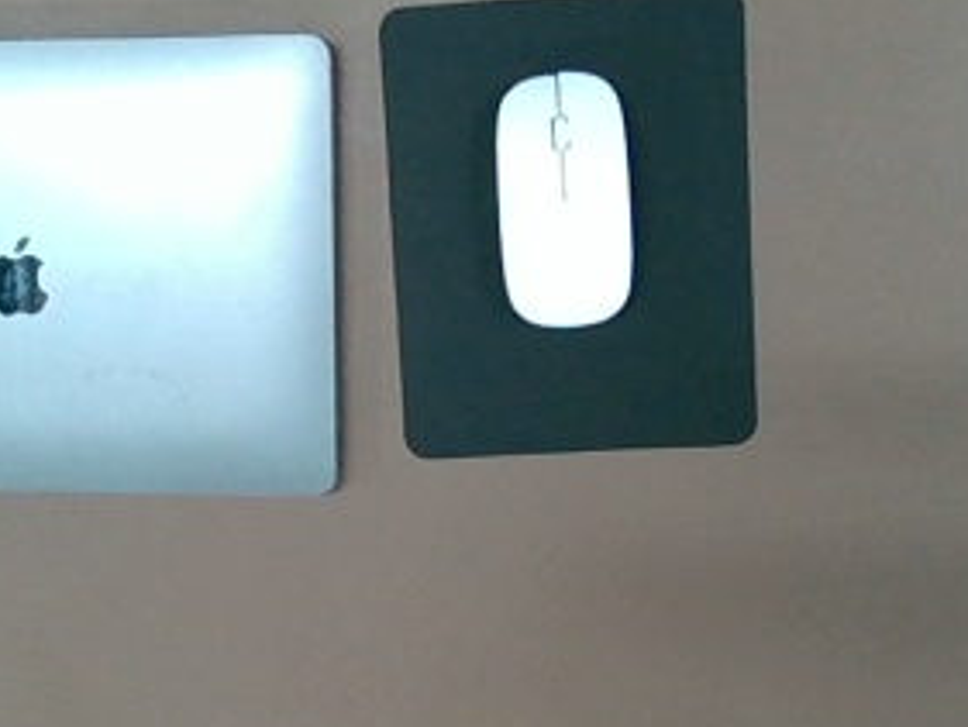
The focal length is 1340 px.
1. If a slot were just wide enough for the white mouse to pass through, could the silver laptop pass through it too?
no
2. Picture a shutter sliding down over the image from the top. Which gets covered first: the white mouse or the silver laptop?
the white mouse
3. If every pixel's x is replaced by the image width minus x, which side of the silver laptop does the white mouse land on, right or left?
left
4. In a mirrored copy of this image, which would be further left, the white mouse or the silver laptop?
the white mouse
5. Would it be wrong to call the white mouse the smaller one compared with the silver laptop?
no
